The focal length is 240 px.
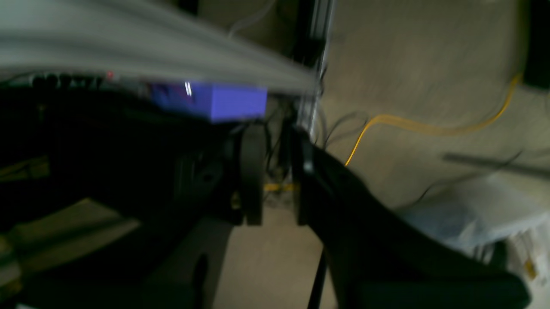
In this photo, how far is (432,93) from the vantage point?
0.673 m

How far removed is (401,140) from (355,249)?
76.1 centimetres

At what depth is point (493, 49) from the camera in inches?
23.75

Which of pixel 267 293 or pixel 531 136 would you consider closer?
pixel 531 136

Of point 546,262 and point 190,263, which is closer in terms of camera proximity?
point 190,263

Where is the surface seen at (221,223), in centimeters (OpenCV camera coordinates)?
(-2.0, 2.6, 8.7)

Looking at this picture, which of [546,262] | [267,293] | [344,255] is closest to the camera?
[344,255]

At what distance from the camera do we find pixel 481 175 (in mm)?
674

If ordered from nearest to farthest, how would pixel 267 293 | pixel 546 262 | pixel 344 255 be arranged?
pixel 344 255 → pixel 546 262 → pixel 267 293

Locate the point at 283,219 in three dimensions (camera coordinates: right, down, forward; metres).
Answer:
(0.032, 0.259, 0.950)

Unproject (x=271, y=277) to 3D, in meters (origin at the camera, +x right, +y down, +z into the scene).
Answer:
(-0.020, 0.548, 1.054)

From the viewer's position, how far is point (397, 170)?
0.752m

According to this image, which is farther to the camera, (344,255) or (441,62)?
(441,62)

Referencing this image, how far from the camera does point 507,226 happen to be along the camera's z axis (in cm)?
49.5

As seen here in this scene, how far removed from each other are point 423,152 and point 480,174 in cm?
15.9

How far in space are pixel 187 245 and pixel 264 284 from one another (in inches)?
46.14

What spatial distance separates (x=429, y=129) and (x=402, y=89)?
0.474 ft

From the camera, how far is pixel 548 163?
614 millimetres

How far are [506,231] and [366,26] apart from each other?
618mm

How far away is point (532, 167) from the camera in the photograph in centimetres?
62.7

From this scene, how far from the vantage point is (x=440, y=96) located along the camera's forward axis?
668mm

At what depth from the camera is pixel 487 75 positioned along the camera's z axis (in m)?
0.621

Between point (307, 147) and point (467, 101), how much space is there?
2.535 ft
